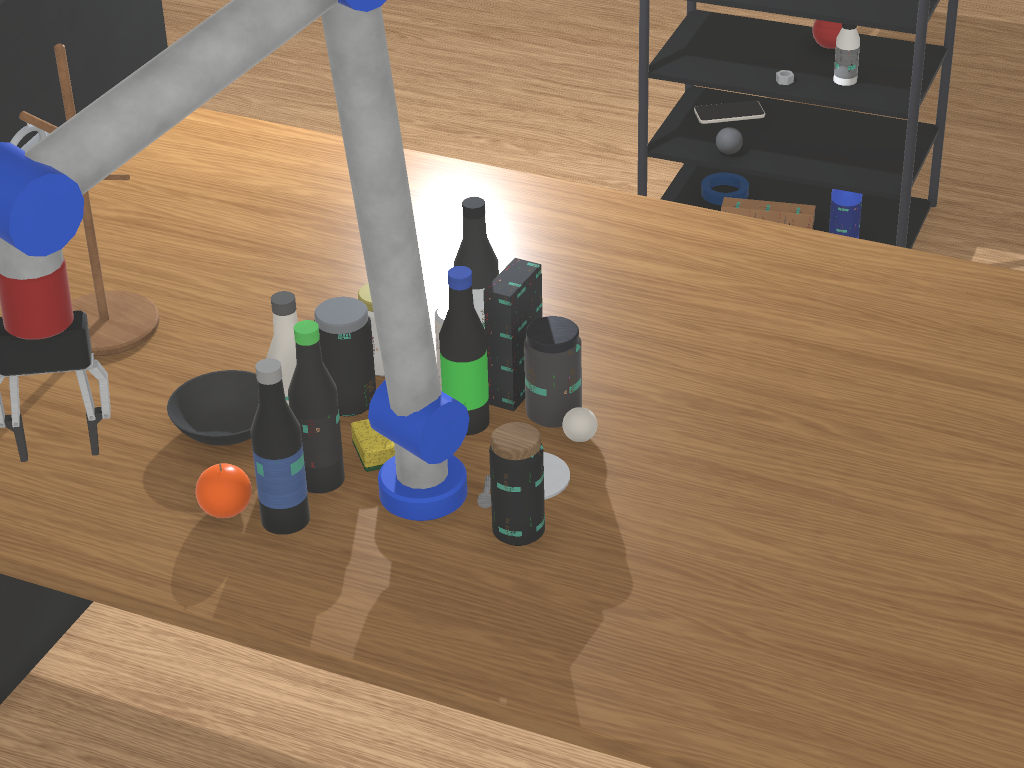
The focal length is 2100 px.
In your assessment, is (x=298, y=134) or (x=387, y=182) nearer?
(x=387, y=182)

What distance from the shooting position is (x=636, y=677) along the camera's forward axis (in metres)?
2.34

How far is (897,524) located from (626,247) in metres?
0.72

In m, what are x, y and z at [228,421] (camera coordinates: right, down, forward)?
(-0.372, 0.049, 2.750)

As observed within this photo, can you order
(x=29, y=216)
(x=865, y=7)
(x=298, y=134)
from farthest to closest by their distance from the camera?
1. (x=865, y=7)
2. (x=298, y=134)
3. (x=29, y=216)

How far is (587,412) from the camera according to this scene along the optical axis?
2680mm

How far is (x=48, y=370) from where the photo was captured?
207.1cm

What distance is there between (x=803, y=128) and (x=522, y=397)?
193.7 centimetres

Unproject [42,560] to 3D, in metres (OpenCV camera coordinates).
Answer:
(-0.567, 0.213, 2.534)

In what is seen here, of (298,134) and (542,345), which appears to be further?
(298,134)

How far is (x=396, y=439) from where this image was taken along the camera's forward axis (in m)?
2.53

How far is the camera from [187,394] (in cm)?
275.7

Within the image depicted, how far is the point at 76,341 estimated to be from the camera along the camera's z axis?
2.06 m

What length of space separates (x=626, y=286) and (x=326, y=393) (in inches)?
24.08

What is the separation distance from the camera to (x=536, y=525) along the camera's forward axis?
8.264ft

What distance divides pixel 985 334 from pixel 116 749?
1.50m

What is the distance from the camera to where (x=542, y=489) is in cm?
250.2
